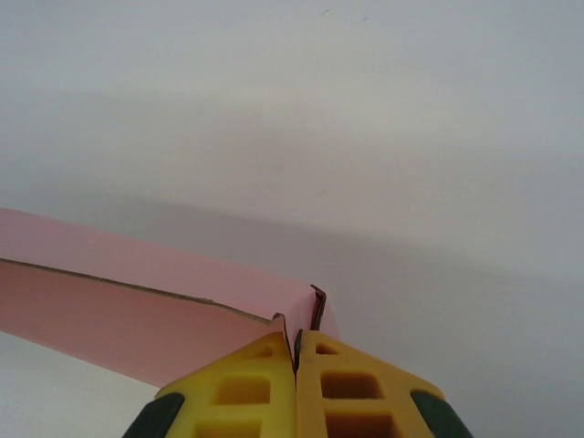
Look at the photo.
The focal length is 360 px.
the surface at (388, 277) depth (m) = 0.203
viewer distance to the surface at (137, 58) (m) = 0.344
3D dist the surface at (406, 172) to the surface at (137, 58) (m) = 0.281
